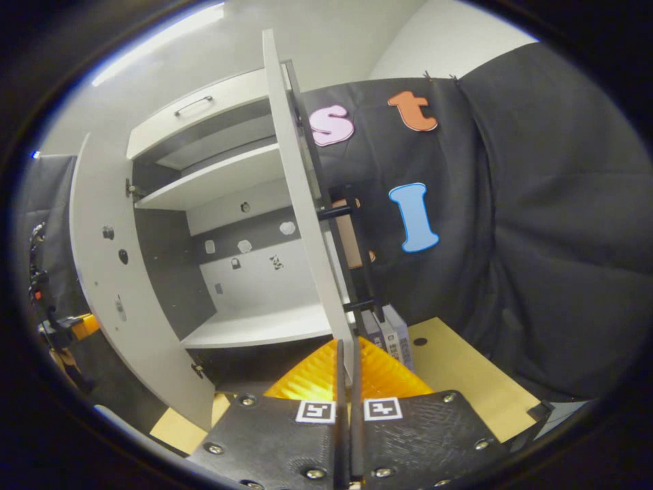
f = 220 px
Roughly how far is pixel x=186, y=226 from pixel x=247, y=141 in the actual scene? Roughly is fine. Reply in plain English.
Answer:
Looks like 15 inches.
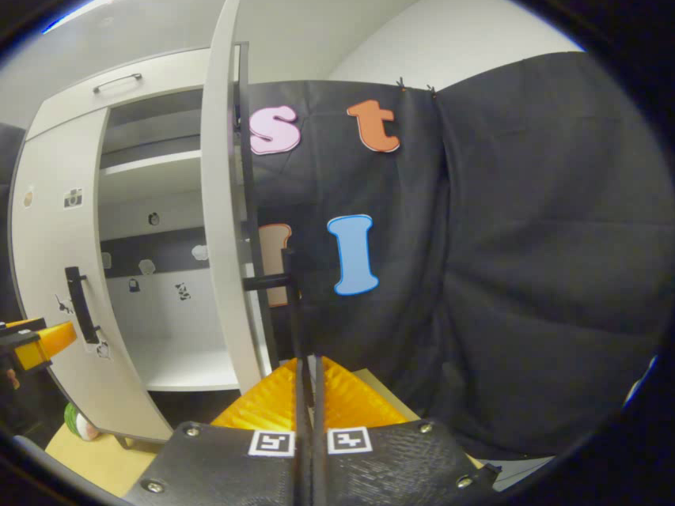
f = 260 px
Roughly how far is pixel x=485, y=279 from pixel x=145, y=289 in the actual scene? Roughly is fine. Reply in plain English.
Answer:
Looks like 35 inches.
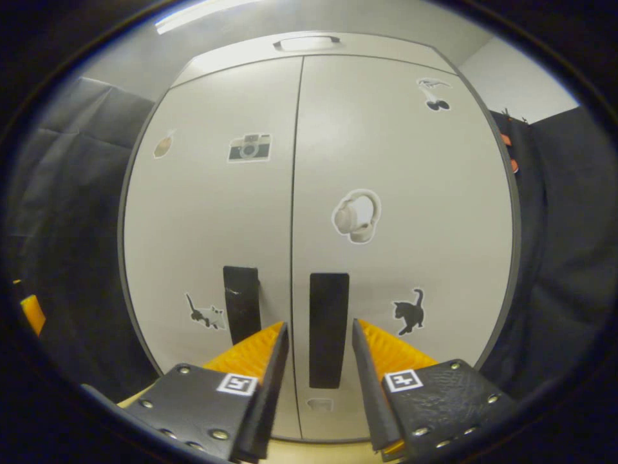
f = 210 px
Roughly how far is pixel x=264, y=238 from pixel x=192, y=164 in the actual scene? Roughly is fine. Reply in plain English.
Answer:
Looks like 5 inches.
